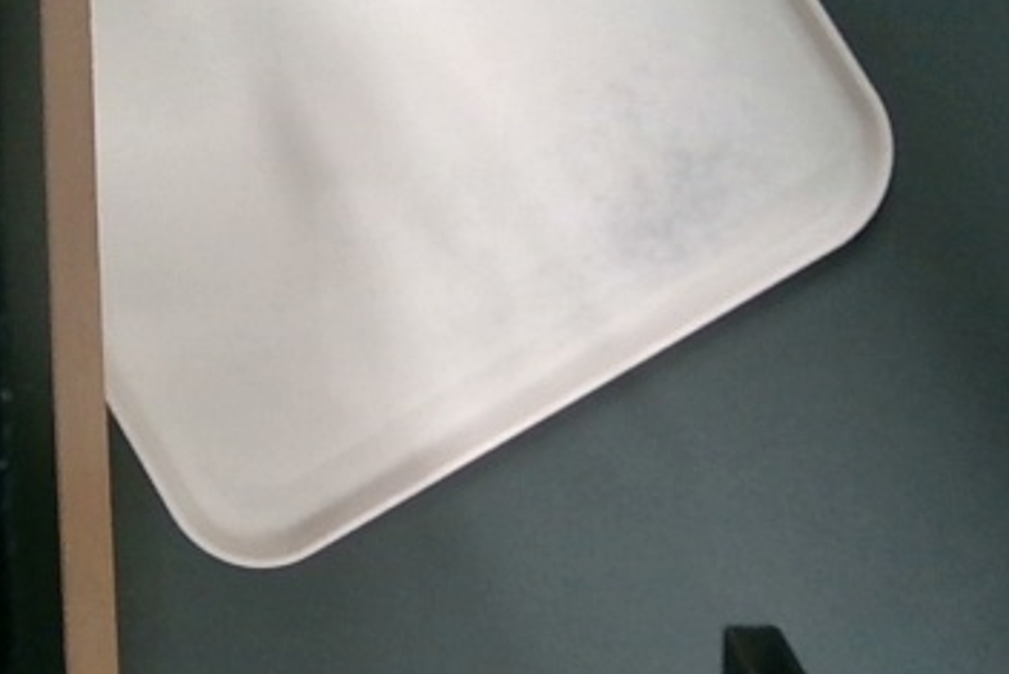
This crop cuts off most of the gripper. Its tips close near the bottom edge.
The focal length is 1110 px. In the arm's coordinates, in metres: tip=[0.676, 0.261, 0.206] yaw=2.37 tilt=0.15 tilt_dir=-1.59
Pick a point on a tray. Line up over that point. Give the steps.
Tray: at (483, 96)
Where the gripper would land: (500, 416)
Error right in the picture ≈ -0.003 m
Error up in the picture ≈ 0.107 m
Picture right, in the arm's axes = (cos(yaw), sin(yaw)) = (cos(2.37), sin(2.37)) = (-0.717, 0.697)
Picture up, in the arm's axes = (-sin(yaw), cos(yaw)) = (-0.697, -0.717)
Move = error right · picture right + error up · picture up = -0.003 · (-0.717, 0.697) + 0.107 · (-0.697, -0.717) = (-0.072, -0.079) m
Goal = tip + move = (0.676, 0.261) + (-0.072, -0.079) = (0.604, 0.182) m
Distance to move = √((-0.072)² + (-0.079)²) = 0.107 m
Lined up before the move (within 0.02 m)? 0.107 ≥ 0.02, so no
